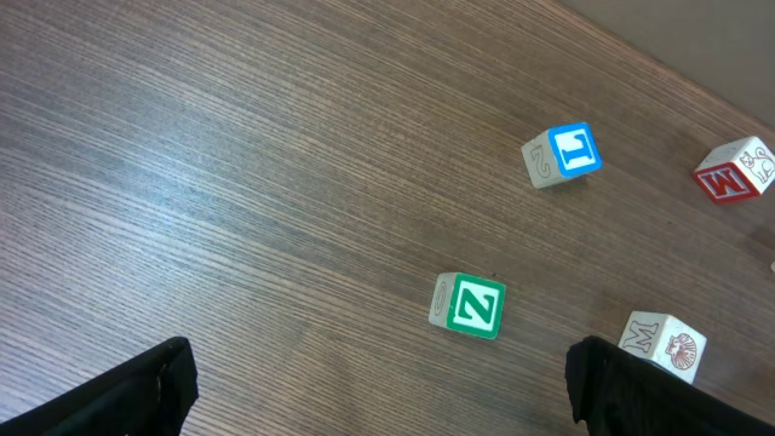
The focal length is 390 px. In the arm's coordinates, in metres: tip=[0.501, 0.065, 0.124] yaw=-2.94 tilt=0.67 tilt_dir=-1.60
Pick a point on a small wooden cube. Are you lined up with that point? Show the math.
Small wooden cube: pixel (658, 339)
Spot straight below the gripper: (343, 321)
Gap right in the picture ≈ 0.184 m
Gap up in the picture ≈ -0.008 m
Picture right, in the arm's axes = (cos(yaw), sin(yaw)) = (cos(-2.94), sin(-2.94)) = (-0.980, -0.200)
Picture up, in the arm's axes = (-sin(yaw), cos(yaw)) = (0.200, -0.980)
Move = gap right · picture right + gap up · picture up = 0.184 · (-0.980, -0.200) + (-0.008) · (0.200, -0.980) = (-0.182, -0.029) m
New position = tip + move = (0.501, 0.065) + (-0.182, -0.029) = (0.319, 0.036) m
Distance to move = √((-0.182)² + (-0.029)²) = 0.184 m
Lined up (within 0.02 m)? 0.184 ≥ 0.02, so no
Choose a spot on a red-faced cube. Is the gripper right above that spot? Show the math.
Red-faced cube: pixel (733, 175)
Spot straight below the gripper: (343, 321)
Gap right in the picture ≈ 0.261 m
Gap up in the picture ≈ 0.099 m
Picture right, in the arm's axes = (cos(yaw), sin(yaw)) = (cos(-2.94), sin(-2.94)) = (-0.980, -0.200)
Picture up, in the arm's axes = (-sin(yaw), cos(yaw)) = (0.200, -0.980)
Move = gap right · picture right + gap up · picture up = 0.261 · (-0.980, -0.200) + 0.099 · (0.200, -0.980) = (-0.236, -0.149) m
New position = tip + move = (0.501, 0.065) + (-0.236, -0.149) = (0.265, -0.084) m
Distance to move = √((-0.236)² + (-0.149)²) = 0.279 m
Lined up (within 0.02 m)? 0.279 ≥ 0.02, so no
